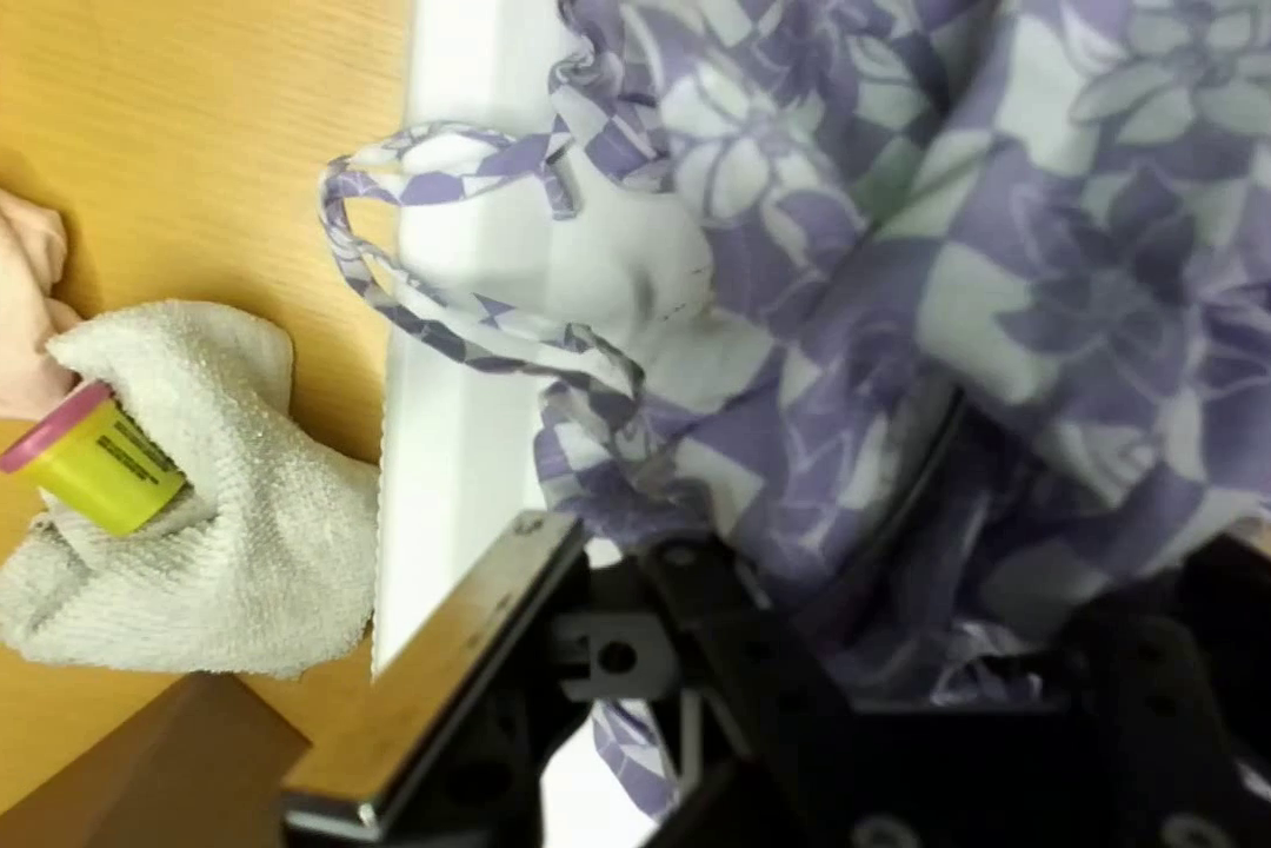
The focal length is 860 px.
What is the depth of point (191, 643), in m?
0.363
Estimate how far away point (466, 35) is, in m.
0.214
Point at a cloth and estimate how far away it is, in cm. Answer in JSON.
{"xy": [232, 590], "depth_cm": 35.4}
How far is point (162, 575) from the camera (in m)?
0.350
